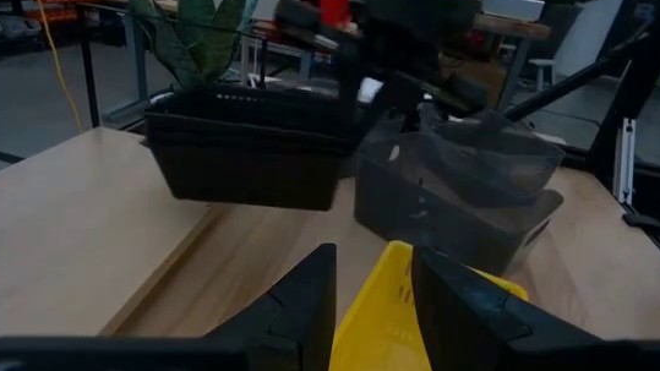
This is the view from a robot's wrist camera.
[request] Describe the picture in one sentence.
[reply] A gripper is over a yellow basket on a wooden table, with black and grey bins and a large-leaved plant beyond it.
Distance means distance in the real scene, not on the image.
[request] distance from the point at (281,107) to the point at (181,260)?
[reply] 18.4 centimetres.
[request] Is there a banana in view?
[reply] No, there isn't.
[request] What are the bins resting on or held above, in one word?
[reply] Table
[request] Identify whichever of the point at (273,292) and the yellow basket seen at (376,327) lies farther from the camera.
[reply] The yellow basket seen at (376,327).
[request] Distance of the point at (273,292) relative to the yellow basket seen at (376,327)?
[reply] 26.3 centimetres.
